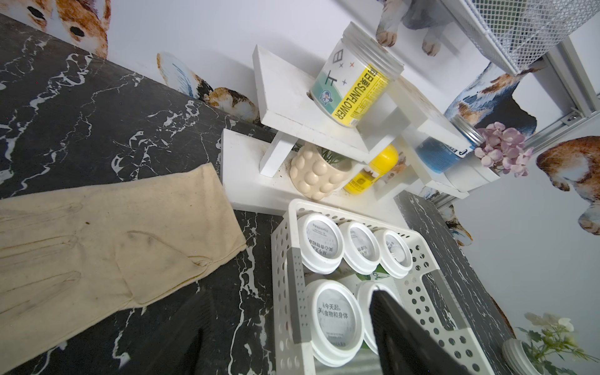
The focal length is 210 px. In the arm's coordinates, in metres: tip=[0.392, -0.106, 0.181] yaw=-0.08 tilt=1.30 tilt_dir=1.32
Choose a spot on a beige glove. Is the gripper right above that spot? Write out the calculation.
Beige glove: pixel (97, 243)
Spot straight below the gripper: (203, 355)
Offset right in the image ≈ -0.119 m
Offset up in the image ≈ 0.070 m
Image right, in the arm's axes = (cos(yaw), sin(yaw)) = (cos(-0.08), sin(-0.08)) = (0.997, -0.080)
Image up, in the arm's axes = (-sin(yaw), cos(yaw)) = (0.080, 0.997)
Move = offset right × image right + offset up × image up = -0.119 × (0.997, -0.080) + 0.070 × (0.080, 0.997) = (-0.113, 0.079) m
Goal = tip + move = (0.392, -0.106) + (-0.113, 0.079) = (0.279, -0.027) m
Length of the move = √((-0.113)² + 0.079²) = 0.138 m
Lined up (within 0.02 m)? 0.138 ≥ 0.02, so no
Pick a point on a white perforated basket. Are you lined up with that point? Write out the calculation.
White perforated basket: pixel (289, 260)
Spot straight below the gripper: (203, 355)
Offset right in the image ≈ 0.057 m
Offset up in the image ≈ 0.077 m
Image right, in the arm's axes = (cos(yaw), sin(yaw)) = (cos(-0.08), sin(-0.08)) = (0.997, -0.080)
Image up, in the arm's axes = (-sin(yaw), cos(yaw)) = (0.080, 0.997)
Move = offset right × image right + offset up × image up = 0.057 × (0.997, -0.080) + 0.077 × (0.080, 0.997) = (0.063, 0.072) m
Goal = tip + move = (0.392, -0.106) + (0.063, 0.072) = (0.455, -0.034) m
Length of the move = √(0.063² + 0.072²) = 0.096 m
Lined up (within 0.02 m)? 0.096 ≥ 0.02, so no
